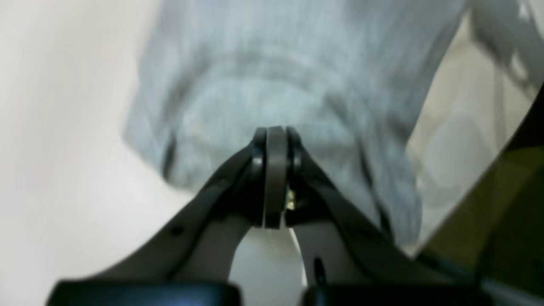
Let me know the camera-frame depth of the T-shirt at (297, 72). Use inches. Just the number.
7.1
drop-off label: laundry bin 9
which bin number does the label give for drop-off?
The label says bin 9.
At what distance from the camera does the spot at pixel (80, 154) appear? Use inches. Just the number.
7.0
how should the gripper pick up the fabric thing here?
Pinch a loose edge or fold gently and lift slowly so it doesn't bunch up.
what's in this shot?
A blurry view past a dark gripper of a grayish-blue piece of fabric, possibly a garment, spread on a pale surface.
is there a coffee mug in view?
No, there's no coffee mug in view.
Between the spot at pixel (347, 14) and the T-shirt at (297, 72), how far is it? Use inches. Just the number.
2.7
